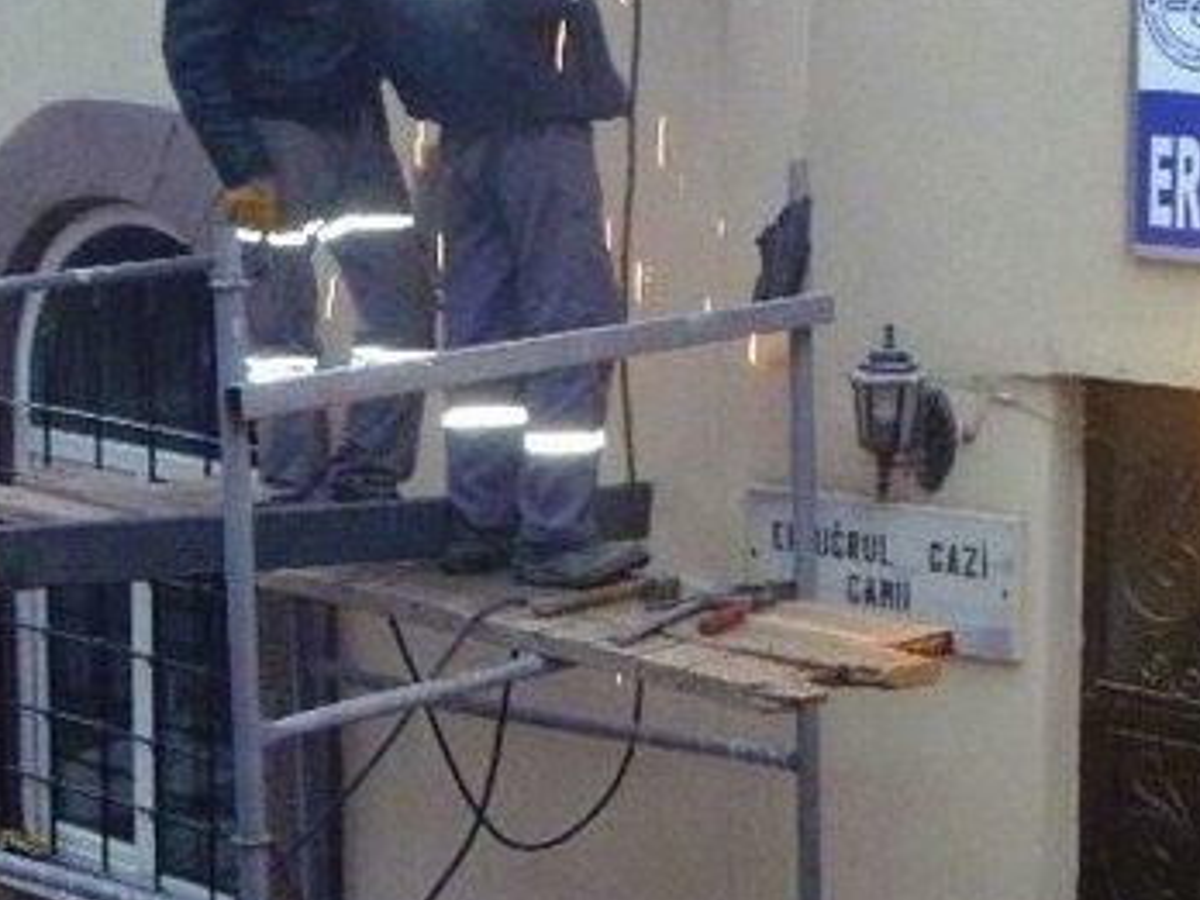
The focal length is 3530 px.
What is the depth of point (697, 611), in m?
7.03
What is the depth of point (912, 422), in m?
7.74
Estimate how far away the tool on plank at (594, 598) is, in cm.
712.9
